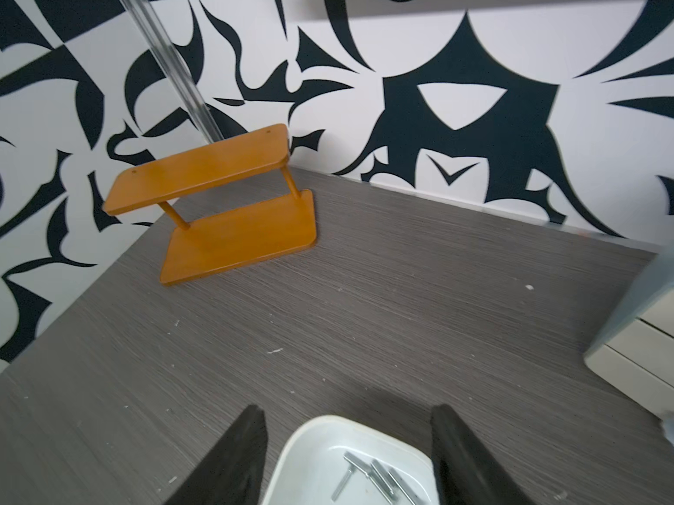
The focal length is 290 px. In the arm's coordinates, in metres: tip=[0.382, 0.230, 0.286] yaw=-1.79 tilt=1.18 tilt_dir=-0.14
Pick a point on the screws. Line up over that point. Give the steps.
Screws: pixel (376, 478)
Spot straight below the gripper: (401, 487)
Offset right in the picture ≈ -0.025 m
Offset up in the picture ≈ 0.008 m
Picture right, in the arm's axes = (cos(yaw), sin(yaw)) = (cos(-1.79), sin(-1.79)) = (-0.217, -0.976)
Picture up, in the arm's axes = (-sin(yaw), cos(yaw)) = (0.976, -0.217)
Move = offset right × picture right + offset up × picture up = -0.025 × (-0.217, -0.976) + 0.008 × (0.976, -0.217) = (0.013, 0.023) m
New position = tip + move = (0.382, 0.230) + (0.013, 0.023) = (0.395, 0.253) m
Distance to move = √(0.013² + 0.023²) = 0.026 m
Already lined up (within 0.02 m)? 0.026 ≥ 0.02, so no
